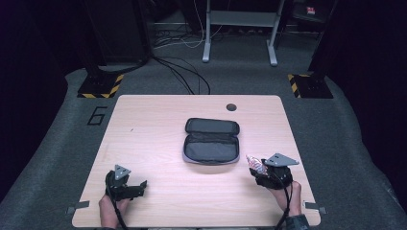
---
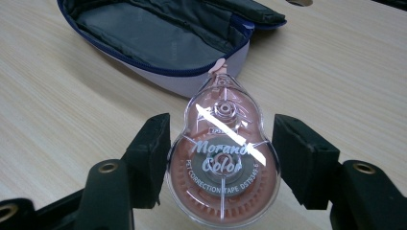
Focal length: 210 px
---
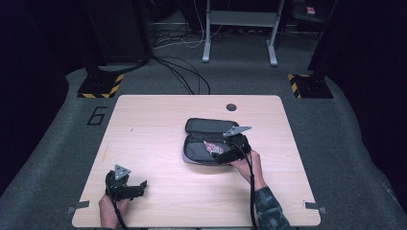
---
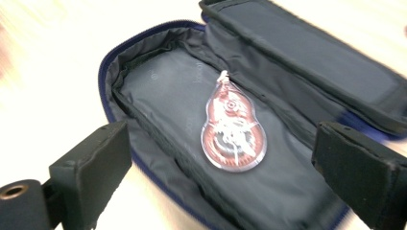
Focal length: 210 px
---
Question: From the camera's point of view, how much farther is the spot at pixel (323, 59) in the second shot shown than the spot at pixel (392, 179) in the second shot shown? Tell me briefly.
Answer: My estimate is 8.7 cm.

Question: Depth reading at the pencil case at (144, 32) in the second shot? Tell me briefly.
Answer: Estimated at 26.5 cm.

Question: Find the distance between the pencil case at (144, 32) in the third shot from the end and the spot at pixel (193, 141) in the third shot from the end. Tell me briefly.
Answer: They're about 22.5 cm apart.

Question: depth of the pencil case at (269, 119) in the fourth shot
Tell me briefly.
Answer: Roughly 19.1 cm from the viewpoint.

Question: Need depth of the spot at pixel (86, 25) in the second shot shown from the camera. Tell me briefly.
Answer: It's 24.8 cm away.

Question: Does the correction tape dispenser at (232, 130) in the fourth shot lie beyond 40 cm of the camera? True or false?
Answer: False

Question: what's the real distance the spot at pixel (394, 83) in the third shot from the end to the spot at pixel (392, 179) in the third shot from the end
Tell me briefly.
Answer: They're about 13.4 cm apart.

